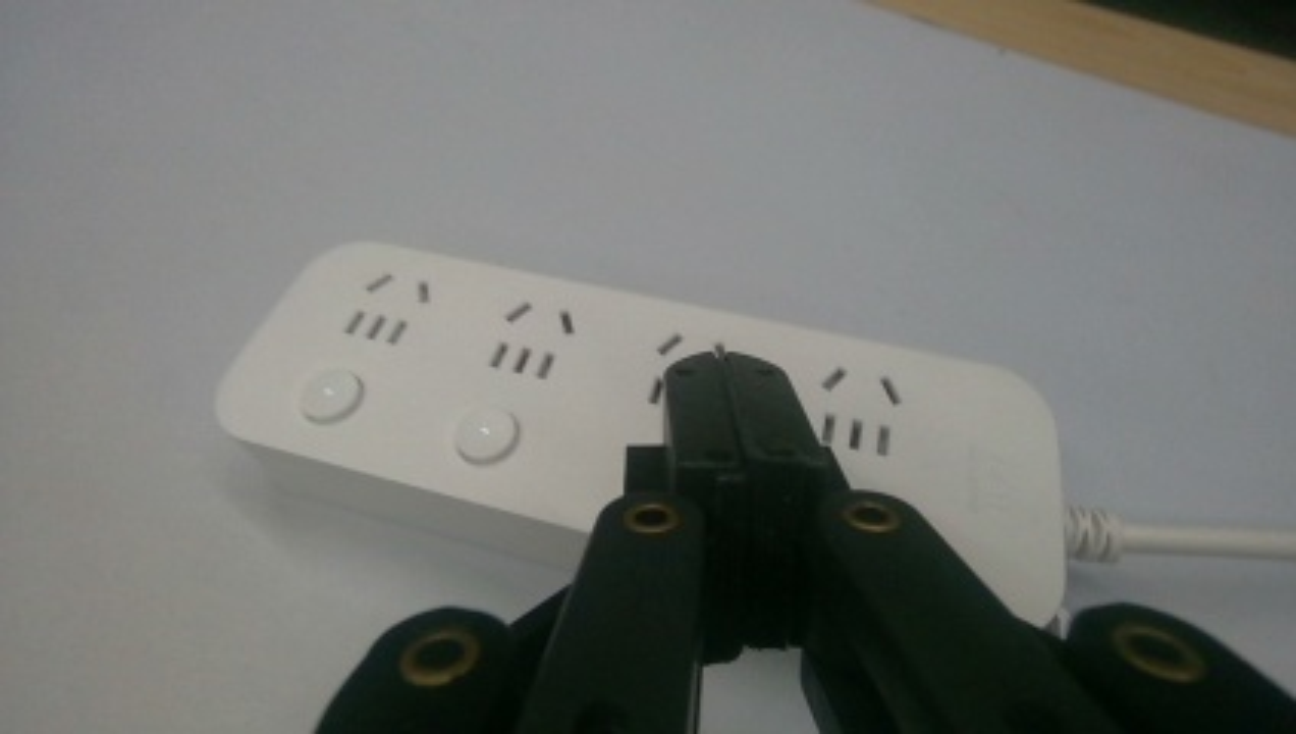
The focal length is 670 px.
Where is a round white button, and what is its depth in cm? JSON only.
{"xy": [334, 389], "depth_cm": 16.3}
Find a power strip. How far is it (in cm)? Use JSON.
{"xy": [438, 396], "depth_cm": 16.4}
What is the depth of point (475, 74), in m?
0.29
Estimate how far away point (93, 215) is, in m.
0.25
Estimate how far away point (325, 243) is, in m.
0.23
